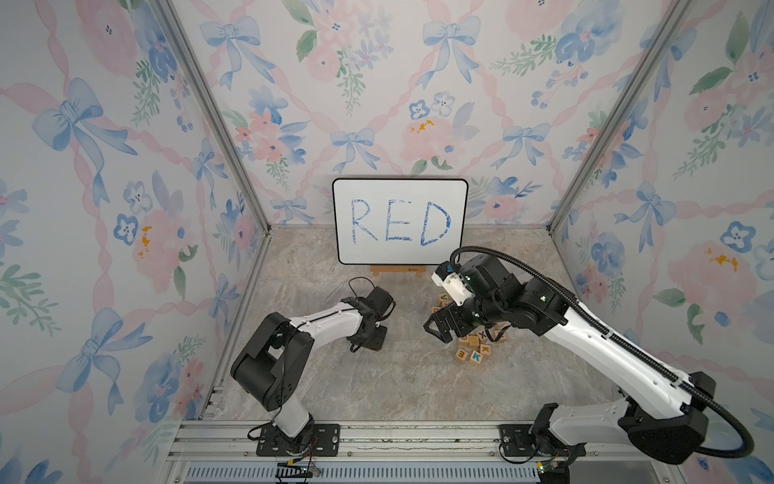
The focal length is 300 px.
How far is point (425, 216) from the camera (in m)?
0.969
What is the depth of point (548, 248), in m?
1.176
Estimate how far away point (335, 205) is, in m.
0.953
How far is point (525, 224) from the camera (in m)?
1.269
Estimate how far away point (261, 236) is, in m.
1.271
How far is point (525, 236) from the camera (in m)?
1.212
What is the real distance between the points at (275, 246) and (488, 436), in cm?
95.5
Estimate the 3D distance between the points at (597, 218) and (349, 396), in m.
0.989
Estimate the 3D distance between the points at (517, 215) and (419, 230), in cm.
49.6
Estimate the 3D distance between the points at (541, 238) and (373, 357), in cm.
81.9
